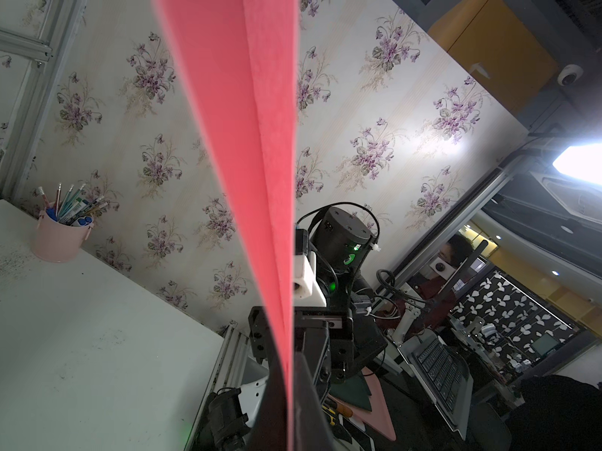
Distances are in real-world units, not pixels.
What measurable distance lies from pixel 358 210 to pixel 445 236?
9.50 inches

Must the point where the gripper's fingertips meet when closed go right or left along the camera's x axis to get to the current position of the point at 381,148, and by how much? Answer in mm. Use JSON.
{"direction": "right", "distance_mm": 211}

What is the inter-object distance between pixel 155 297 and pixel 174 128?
1.502 ft

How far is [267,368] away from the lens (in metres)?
0.817

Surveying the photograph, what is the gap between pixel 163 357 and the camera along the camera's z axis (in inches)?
24.63

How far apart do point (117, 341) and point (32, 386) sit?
6.06 inches

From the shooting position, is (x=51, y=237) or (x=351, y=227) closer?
(x=351, y=227)

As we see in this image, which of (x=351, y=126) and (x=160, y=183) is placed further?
(x=160, y=183)

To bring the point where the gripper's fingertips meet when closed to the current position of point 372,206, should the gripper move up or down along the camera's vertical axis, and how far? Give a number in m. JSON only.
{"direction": "up", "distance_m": 0.099}

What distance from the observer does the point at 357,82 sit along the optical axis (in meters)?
0.619

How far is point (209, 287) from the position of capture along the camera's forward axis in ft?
2.629

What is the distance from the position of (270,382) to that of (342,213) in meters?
0.277

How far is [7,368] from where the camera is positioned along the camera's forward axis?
42.9 cm

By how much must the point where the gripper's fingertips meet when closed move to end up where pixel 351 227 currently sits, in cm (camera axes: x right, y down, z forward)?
(6.5, -4.8, 22.2)

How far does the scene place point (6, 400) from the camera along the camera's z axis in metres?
0.402

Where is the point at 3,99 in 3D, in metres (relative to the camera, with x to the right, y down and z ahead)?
(-0.697, -0.276, 0.558)

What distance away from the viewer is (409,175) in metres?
0.684

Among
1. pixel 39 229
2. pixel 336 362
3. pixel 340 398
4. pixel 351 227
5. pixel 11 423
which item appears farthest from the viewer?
pixel 340 398

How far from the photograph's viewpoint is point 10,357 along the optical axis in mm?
440

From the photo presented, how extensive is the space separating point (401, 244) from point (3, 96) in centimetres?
105.2

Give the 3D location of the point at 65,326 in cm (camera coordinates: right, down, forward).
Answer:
(-51.4, 20.7, 53.2)

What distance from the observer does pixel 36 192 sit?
27.60 inches

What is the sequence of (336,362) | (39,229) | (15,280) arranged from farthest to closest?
(39,229) > (15,280) > (336,362)

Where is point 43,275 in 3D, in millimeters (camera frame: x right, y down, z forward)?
(-612, 111, 574)

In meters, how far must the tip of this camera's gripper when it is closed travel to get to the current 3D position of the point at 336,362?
0.184

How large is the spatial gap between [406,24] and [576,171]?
43.8 centimetres
